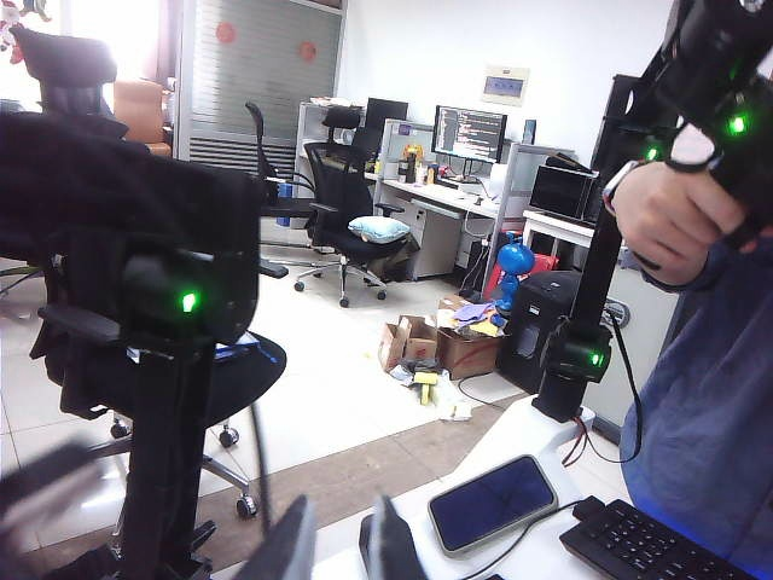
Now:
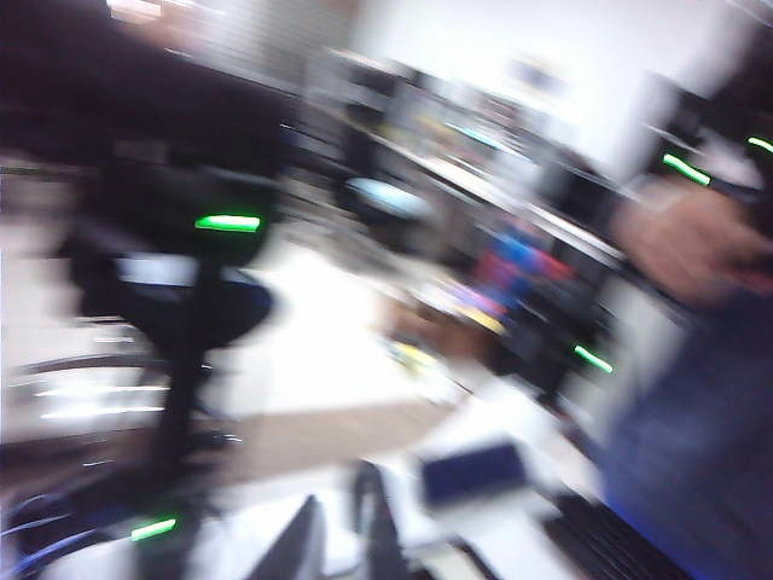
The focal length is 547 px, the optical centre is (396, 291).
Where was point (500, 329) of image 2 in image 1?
[508, 338]
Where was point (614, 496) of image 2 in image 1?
[636, 492]
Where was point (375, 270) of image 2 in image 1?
[371, 301]
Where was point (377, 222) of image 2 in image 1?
[369, 254]
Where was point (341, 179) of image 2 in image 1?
[329, 219]
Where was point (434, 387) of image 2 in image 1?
[445, 405]
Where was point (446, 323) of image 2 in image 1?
[453, 341]
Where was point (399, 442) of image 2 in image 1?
[420, 470]
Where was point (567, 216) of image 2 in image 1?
[557, 216]
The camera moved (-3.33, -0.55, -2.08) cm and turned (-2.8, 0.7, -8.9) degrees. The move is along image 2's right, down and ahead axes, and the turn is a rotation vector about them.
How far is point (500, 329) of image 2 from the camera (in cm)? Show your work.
Match in image 1: (508, 338)
Lens distortion: small
Corrected for the turn = (508, 338) rotated by (2.8, -0.7, 8.9) degrees = (494, 327)
Parallax in x = 494 - 500 = -6 px, too small to triangulate
Depth by eye: about 276.8 cm
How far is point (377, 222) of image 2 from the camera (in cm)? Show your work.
Match in image 1: (369, 254)
Lens distortion: small
Corrected for the turn = (369, 254) rotated by (2.8, -0.7, 8.9) degrees = (370, 223)
Parallax in x = 370 - 377 = -7 px, too small to triangulate
Depth by eye: about 352.5 cm
